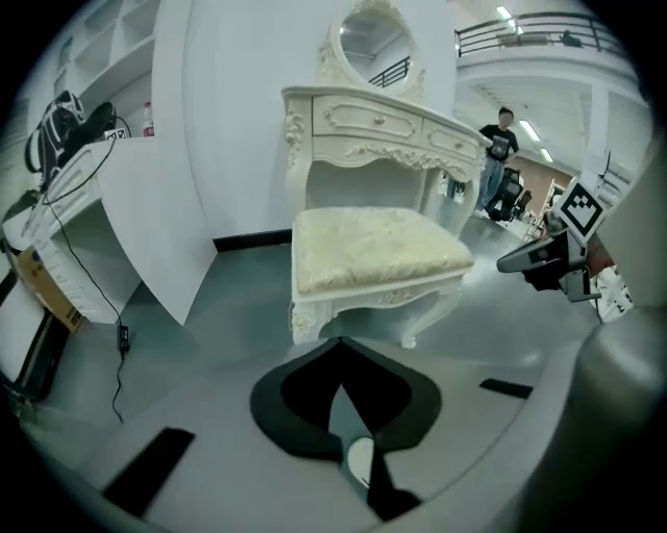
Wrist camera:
In this picture, how far from the camera is pixel (349, 258)? Give it in centimetres. Reply in plain English.

About 23.1cm.

In this picture, how far from the camera is the stool at (371, 251)? Give it in centimetres. Reply in plain English.

About 24.6cm.

In this picture, how far from the camera is pixel (214, 353)? Give it in centimetres. Reply in plain English.

About 48.7cm.

In this picture, how far from the camera is pixel (341, 296)? Give it in centimetres. Reply in plain English.

About 22.1cm.

In this picture, how far from the camera is pixel (265, 306)? Give it in centimetres. Reply in plain English.

About 66.0cm.

In this picture, how far from the camera is pixel (404, 289)? Give it in centimetres. Reply in plain English.

About 25.9cm.

Which of these is closer to the viewer: pixel (344, 299) or pixel (478, 278)? Reply in plain English.

Pixel (344, 299), by the look of it.

How far would I have to move to get from the stool at (371, 251) to pixel (349, 258) in a straight line? Give it in centimetres. Reply in plain English.

Around 4.1cm, point to point.

